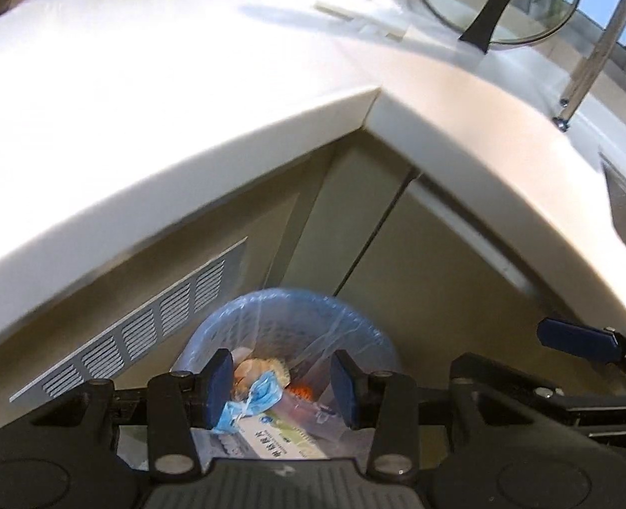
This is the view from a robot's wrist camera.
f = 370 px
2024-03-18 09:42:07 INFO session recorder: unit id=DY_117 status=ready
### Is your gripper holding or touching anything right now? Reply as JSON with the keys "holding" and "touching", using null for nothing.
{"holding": null, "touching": null}

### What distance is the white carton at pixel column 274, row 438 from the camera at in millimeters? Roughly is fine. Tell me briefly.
380 millimeters from the camera.

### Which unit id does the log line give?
The log line gives the unit id as DY_117.

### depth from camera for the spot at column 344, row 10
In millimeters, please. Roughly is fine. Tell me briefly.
Looks like 363 millimeters.

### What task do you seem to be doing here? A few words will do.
Probably throwing rubbish into a bin.

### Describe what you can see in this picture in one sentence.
An open black gripper is above a blue-tinted bin with a clear plastic liner and some rubbish inside, tucked below a white countertop with metal-look panels and a vent grille.

